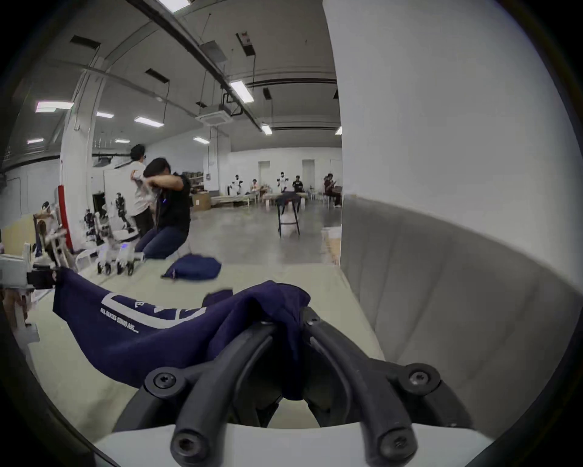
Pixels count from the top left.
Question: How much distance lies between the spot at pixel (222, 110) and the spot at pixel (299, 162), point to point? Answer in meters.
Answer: About 4.778 m.

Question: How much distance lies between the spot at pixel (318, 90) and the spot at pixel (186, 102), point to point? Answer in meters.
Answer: About 6.112 m.

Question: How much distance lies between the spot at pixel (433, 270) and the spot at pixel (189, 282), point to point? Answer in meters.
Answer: About 0.917 m.

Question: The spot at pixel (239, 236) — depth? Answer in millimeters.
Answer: About 3131 mm.

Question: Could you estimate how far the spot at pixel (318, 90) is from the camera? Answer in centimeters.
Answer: About 592.4 cm.

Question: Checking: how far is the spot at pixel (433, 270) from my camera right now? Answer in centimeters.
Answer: About 22.9 cm.

